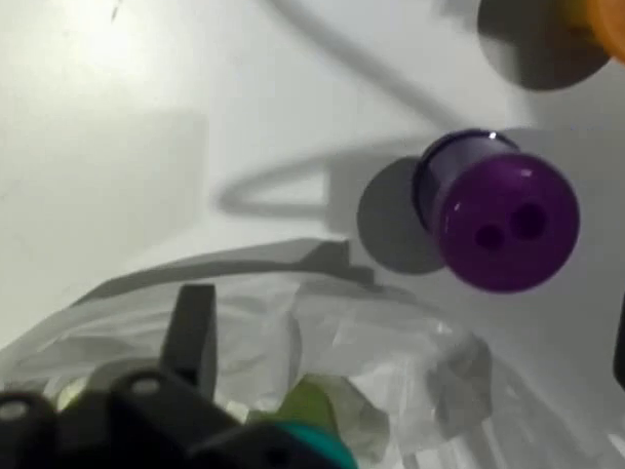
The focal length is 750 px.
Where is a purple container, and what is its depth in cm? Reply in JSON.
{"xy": [492, 195], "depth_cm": 23.3}
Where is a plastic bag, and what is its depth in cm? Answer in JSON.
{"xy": [436, 411], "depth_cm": 27.1}
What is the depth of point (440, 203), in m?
0.24
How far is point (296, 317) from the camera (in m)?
0.26
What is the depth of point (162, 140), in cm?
29.2
